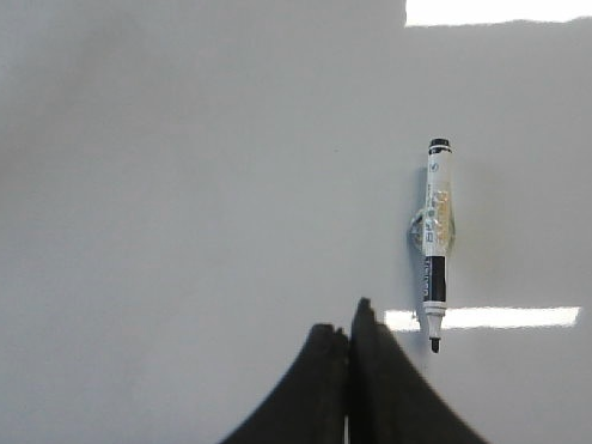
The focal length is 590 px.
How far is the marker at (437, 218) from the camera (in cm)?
37.4
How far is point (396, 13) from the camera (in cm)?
42.8
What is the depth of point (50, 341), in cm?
36.5
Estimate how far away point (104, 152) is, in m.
0.40
